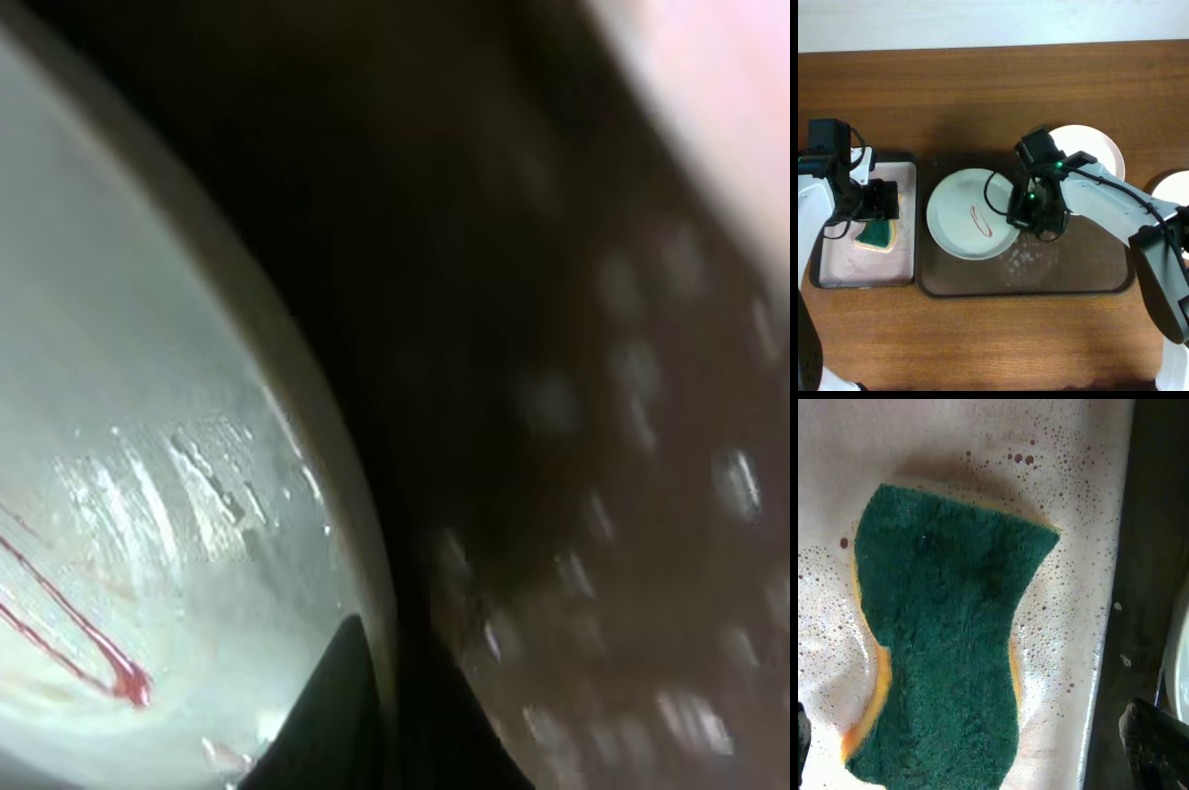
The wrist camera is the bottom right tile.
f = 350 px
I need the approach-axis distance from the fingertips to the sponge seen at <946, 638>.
3.3 centimetres in the pointing direction.
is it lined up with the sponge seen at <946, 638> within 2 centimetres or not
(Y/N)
Y
